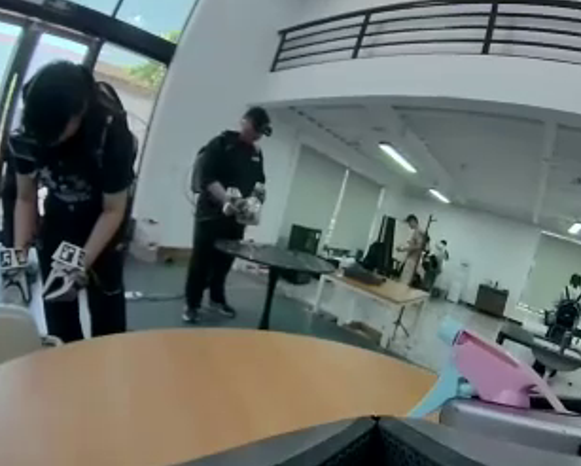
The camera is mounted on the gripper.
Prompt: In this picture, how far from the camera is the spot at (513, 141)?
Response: 8.1 feet

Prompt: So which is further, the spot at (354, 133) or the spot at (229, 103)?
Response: the spot at (354, 133)

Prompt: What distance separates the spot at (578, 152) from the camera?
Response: 6.4 feet

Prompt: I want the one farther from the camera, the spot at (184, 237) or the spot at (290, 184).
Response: the spot at (290, 184)

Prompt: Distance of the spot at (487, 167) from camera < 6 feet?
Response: no

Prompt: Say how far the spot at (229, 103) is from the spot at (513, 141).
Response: 11.5 feet

